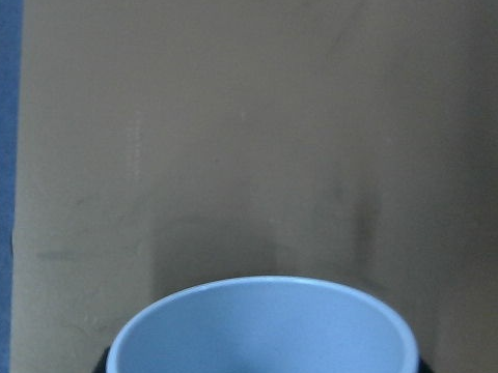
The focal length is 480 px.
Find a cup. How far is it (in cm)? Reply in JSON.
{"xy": [252, 354], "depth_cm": 15.3}
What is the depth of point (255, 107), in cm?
16.4
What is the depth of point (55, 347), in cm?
16.5
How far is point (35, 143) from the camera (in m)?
0.161
